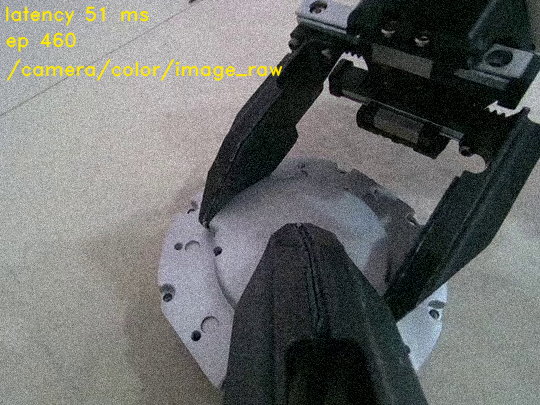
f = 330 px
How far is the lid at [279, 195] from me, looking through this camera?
13.1 cm.

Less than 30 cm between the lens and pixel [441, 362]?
Yes.

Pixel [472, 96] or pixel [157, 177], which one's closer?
Pixel [472, 96].

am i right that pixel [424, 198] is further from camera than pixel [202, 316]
Yes.

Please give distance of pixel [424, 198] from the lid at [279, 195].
8.8 cm.

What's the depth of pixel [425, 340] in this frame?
9.9 cm.

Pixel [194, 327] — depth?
9.9 cm.

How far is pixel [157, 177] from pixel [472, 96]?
15.2 cm.

